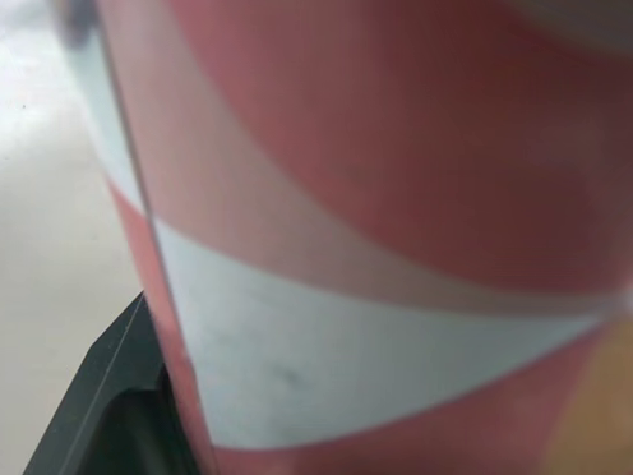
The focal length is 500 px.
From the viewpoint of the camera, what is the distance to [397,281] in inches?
2.08

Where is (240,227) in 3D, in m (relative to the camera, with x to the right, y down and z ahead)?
(-0.008, -0.001, 0.054)

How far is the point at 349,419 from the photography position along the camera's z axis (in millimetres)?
61

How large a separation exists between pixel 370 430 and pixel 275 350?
0.016 metres

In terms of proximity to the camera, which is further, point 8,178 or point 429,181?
point 8,178

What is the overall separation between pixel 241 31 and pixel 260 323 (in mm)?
31

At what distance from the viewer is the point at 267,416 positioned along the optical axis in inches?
2.53

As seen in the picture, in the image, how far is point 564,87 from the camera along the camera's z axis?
44mm

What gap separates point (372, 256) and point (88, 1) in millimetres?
40

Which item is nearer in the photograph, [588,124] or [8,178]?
[588,124]

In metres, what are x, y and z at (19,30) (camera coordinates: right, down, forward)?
(-0.194, -0.135, 0.327)

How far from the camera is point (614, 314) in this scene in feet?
0.180

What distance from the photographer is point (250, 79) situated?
0.047 meters

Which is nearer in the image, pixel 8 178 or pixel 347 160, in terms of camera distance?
pixel 347 160

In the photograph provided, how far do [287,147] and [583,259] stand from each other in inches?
1.30

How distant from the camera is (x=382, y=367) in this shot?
0.187ft

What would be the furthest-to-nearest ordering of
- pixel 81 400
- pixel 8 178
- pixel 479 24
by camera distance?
pixel 8 178, pixel 81 400, pixel 479 24

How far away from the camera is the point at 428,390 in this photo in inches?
2.28

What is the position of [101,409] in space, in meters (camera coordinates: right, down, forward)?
(-0.026, 0.021, 0.063)

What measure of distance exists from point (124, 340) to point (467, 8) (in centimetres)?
6.0

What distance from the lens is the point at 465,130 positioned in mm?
46

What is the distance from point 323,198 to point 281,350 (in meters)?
0.020

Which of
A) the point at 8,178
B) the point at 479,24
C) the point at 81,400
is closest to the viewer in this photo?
the point at 479,24
